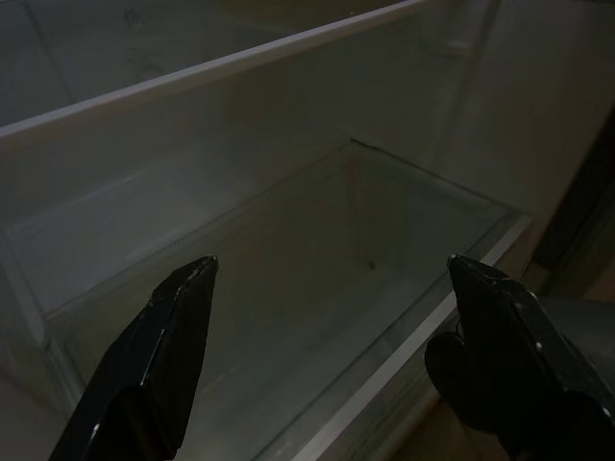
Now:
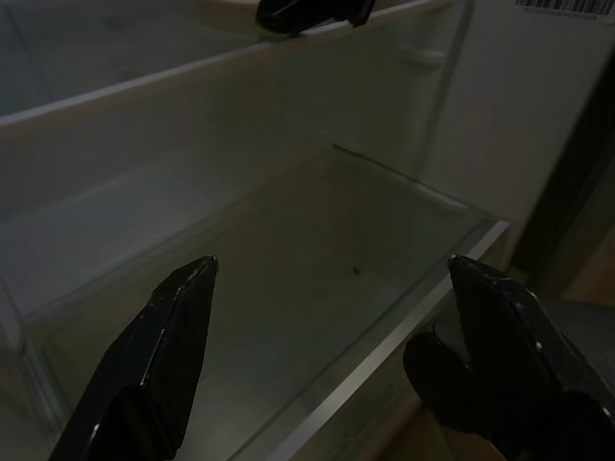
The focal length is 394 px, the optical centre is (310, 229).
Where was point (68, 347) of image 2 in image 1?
[90, 343]
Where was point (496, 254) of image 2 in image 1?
[519, 251]
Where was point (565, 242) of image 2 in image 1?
[592, 239]
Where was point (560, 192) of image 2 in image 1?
[588, 188]
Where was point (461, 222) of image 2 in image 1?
[483, 217]
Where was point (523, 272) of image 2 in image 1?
[546, 269]
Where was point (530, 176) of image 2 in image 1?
[557, 171]
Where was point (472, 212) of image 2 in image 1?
[494, 208]
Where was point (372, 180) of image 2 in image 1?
[390, 174]
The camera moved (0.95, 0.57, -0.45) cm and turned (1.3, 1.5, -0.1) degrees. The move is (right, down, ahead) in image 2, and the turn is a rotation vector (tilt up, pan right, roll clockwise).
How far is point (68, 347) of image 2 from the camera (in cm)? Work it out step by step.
In image 1: (90, 343)
Lens distortion: small
Without the rotation = (90, 343) rotated by (-1.3, -1.5, 0.1) degrees = (74, 354)
Disparity in y = 354 - 347 = 7 px, too small to triangulate
Depth by eye ≈ 37.1 cm
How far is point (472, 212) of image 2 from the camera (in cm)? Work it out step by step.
In image 1: (494, 208)
Lens distortion: small
Without the rotation = (494, 208) rotated by (-1.3, -1.5, 0.1) degrees = (481, 217)
Disparity in x = 481 - 472 = 9 px, too small to triangulate
Depth by eye ≈ 44.7 cm
